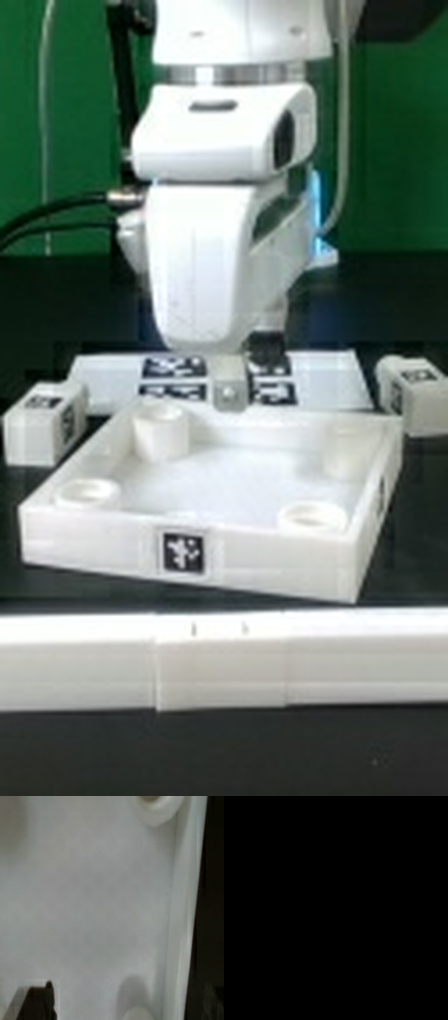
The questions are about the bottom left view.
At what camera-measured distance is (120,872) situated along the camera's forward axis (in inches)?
5.13

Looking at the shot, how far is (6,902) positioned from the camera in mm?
136

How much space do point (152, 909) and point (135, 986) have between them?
0.040 m

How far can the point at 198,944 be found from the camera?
0.141m

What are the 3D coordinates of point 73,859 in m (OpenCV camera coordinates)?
(-0.028, -0.020, 0.129)

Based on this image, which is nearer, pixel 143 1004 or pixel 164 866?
pixel 164 866

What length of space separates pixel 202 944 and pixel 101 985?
8.3 cm

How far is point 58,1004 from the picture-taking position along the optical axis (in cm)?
15.1

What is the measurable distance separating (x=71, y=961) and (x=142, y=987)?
2.34 inches

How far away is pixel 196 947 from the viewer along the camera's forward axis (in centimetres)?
14.1

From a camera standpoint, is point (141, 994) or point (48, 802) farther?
point (141, 994)

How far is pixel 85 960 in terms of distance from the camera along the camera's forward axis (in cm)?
14.4

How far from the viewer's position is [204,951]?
0.466 ft

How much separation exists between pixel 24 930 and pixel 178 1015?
0.428ft

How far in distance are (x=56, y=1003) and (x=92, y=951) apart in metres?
0.040

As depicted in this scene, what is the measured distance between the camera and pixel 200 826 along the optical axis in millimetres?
122

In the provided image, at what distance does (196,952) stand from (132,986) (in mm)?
53

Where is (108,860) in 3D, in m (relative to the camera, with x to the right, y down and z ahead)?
(-0.002, -0.019, 0.129)

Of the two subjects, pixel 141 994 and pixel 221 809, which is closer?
pixel 221 809

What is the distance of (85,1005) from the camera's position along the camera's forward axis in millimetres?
152

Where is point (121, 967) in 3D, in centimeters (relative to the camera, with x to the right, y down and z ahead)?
(0.7, 2.7, 14.5)
